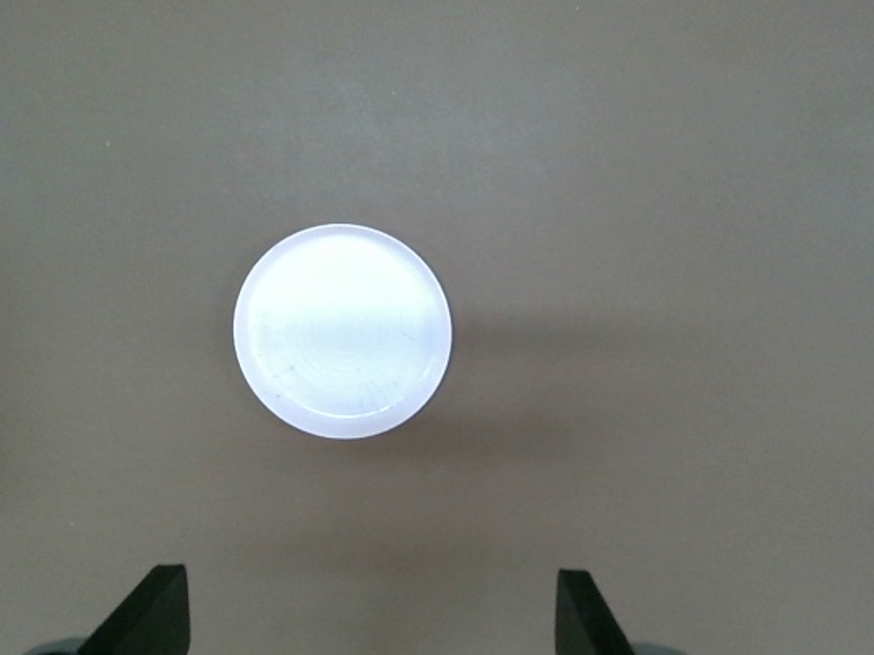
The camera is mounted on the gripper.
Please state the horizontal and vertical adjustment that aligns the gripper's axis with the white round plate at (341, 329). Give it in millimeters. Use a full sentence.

Move the gripper 53 mm to the left and 38 mm up.

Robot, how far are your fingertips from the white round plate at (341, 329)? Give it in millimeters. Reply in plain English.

Straight-line range from the fingertips to the white round plate at (341, 329): 393 mm.

